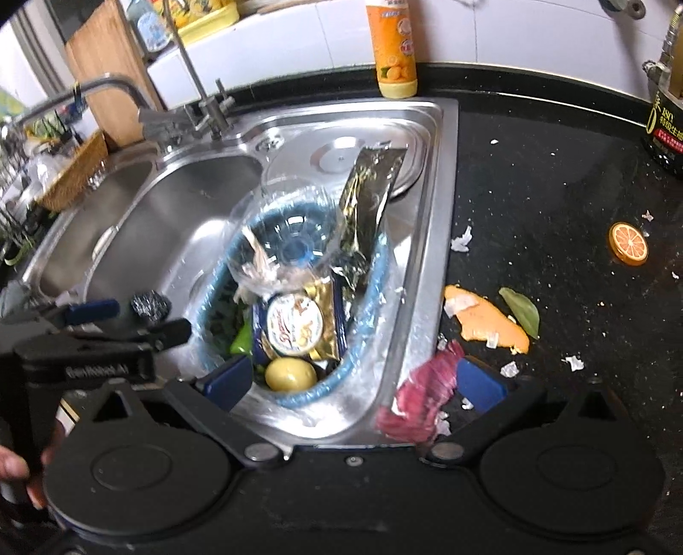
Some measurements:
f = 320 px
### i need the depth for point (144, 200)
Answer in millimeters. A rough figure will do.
475mm

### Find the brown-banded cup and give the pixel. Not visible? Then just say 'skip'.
skip

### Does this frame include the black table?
Yep

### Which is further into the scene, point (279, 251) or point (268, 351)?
Point (279, 251)

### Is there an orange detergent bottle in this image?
Yep

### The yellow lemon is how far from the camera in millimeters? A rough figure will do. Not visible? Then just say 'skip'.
243mm

